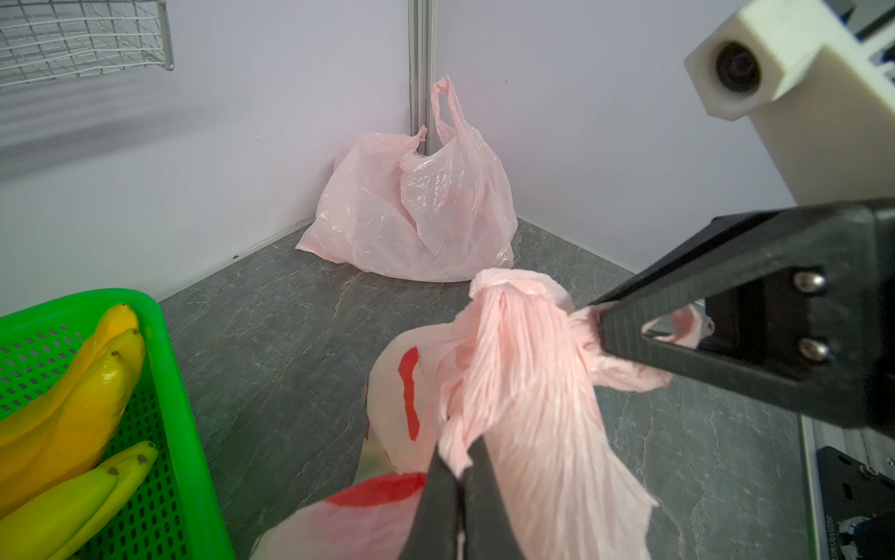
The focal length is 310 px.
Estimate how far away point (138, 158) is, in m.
0.365
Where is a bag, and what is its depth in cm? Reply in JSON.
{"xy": [415, 216], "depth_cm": 50.2}
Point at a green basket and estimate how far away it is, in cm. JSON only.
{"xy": [169, 523], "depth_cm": 25.6}
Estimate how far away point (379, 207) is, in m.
0.466
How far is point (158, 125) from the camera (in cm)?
36.9
